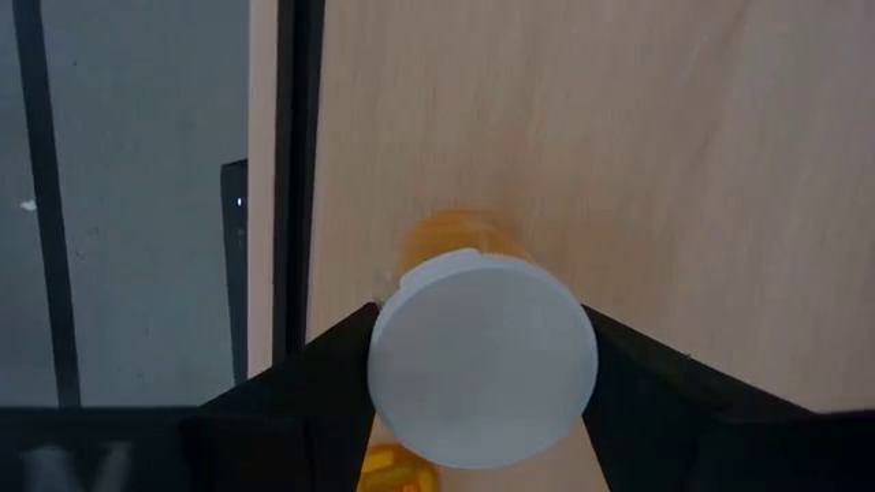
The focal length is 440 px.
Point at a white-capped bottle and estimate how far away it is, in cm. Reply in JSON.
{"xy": [483, 360], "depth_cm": 8.2}
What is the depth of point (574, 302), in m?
0.08
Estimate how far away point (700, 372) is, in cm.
7.1
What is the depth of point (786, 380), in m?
0.14
